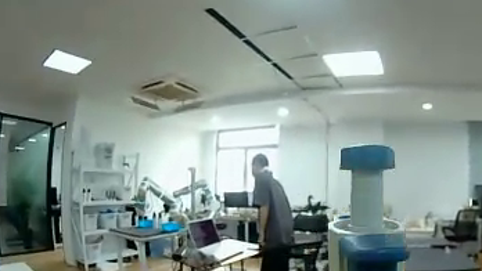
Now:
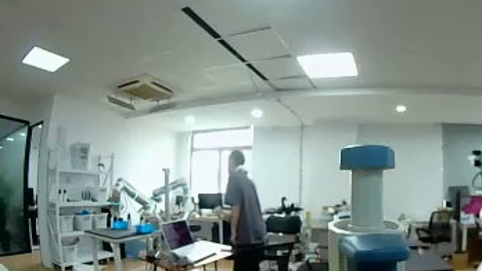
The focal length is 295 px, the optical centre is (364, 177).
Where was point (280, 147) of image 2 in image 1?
[306, 145]
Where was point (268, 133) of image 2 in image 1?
[294, 132]
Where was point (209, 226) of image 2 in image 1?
[235, 224]
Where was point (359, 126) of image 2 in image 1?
[385, 124]
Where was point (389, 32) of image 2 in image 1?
[415, 30]
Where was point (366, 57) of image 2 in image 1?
[391, 56]
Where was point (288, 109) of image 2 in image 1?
[314, 108]
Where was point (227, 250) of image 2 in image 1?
[254, 249]
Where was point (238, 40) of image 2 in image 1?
[263, 40]
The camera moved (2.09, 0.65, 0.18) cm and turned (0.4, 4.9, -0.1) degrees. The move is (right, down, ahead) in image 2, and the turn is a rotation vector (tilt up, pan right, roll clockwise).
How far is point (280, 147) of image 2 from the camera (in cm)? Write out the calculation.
In image 1: (306, 145)
Lens distortion: small
Corrected for the turn = (306, 145) rotated by (-0.4, -4.9, 0.1) degrees = (279, 146)
Shift in x = 279 - 280 = -1 px, too small to triangulate
Estimated depth: about 536.2 cm
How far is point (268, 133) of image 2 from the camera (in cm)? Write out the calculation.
In image 1: (294, 132)
Lens distortion: too large to triangulate
Estimated depth: about 538.8 cm
